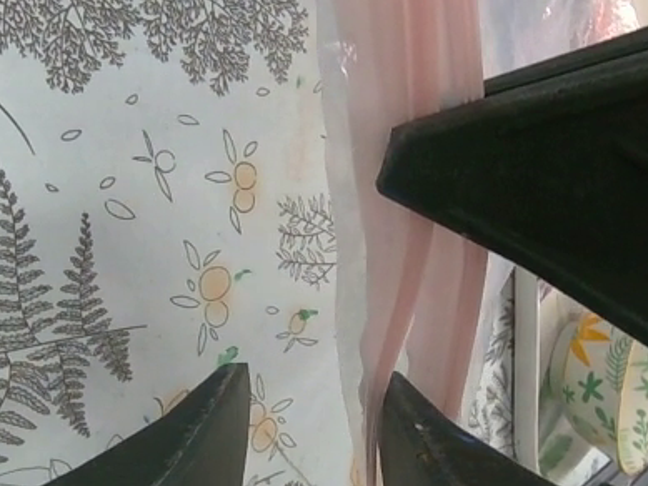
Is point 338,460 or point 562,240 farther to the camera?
point 338,460

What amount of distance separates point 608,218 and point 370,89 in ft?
0.144

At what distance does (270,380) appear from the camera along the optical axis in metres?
0.231

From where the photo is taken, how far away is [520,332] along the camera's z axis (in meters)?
0.375

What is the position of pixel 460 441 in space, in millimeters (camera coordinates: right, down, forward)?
(21, 30, 96)

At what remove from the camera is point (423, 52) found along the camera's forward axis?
112mm

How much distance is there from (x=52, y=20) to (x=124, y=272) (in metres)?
0.067

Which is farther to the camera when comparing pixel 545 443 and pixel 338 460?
pixel 545 443

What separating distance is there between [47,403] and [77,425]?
0.011m

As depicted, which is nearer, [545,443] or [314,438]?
[314,438]

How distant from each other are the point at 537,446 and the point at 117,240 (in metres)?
0.332

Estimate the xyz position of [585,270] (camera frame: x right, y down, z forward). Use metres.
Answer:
(0.042, 0.004, 0.104)

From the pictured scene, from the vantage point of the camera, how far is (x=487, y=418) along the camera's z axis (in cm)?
36.6

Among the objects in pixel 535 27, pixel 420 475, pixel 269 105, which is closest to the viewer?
pixel 420 475

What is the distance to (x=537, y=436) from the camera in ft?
1.356

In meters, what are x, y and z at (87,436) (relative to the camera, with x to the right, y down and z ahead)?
(-0.066, 0.054, 0.177)

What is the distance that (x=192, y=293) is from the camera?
0.203 meters

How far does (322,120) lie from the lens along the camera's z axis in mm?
243

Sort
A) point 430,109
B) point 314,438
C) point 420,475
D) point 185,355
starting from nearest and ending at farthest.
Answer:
point 420,475 → point 430,109 → point 185,355 → point 314,438

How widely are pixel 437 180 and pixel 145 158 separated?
108mm

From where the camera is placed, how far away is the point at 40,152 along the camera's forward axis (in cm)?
16.4

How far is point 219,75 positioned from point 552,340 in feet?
0.949

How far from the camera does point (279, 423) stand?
0.771 ft
